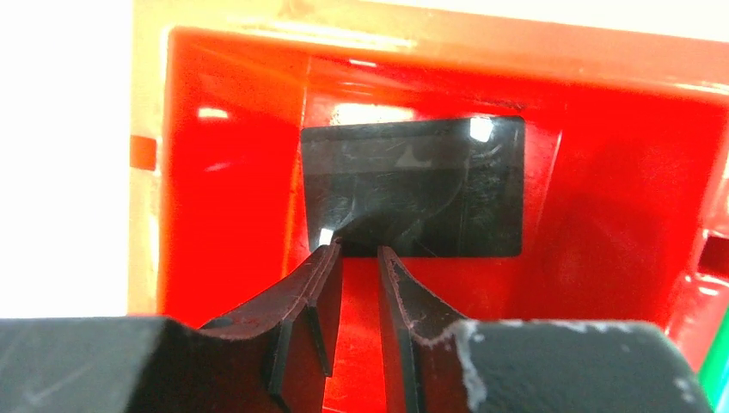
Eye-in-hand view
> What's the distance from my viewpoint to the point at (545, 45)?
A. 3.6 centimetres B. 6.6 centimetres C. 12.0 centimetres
B. 6.6 centimetres
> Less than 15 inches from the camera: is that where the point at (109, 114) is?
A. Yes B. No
A. Yes
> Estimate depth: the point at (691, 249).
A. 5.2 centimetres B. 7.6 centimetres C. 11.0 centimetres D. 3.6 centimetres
B. 7.6 centimetres
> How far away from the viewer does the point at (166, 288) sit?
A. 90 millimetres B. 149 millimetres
A. 90 millimetres
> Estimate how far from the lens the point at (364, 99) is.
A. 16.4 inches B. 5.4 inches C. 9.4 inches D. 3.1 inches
B. 5.4 inches
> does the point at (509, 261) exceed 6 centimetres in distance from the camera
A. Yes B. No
A. Yes
